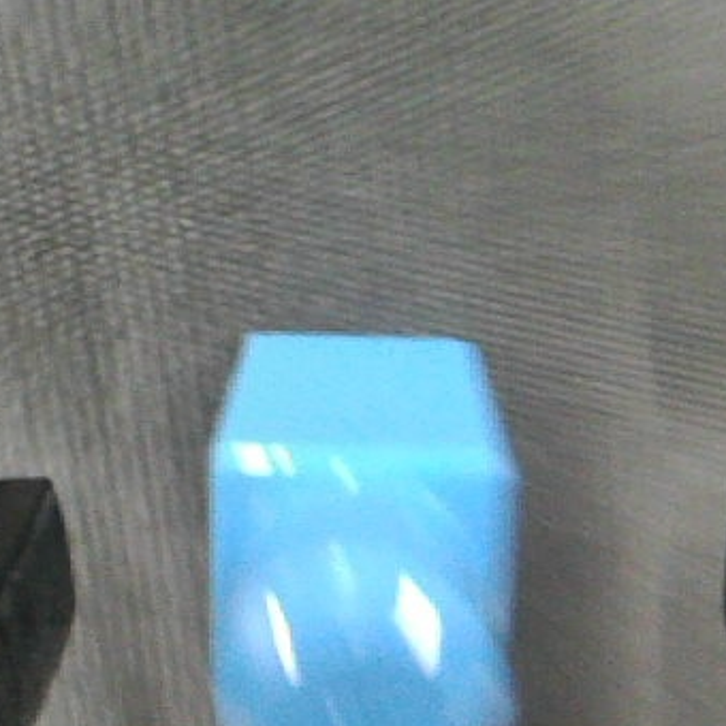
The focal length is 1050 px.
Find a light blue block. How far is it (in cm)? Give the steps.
Pixel: (364, 477)
Edge pixels: (212, 575), (511, 575)
Span in the image = 511 − 212 = 299 px
Physical span ≈ 3.3 cm
Distance from the camera = focal length × physical span / span in the image = 1050 × 3.3 / 299 = 11.6 cm
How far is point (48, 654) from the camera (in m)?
0.103
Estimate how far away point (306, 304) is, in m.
0.145
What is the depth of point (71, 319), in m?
0.144
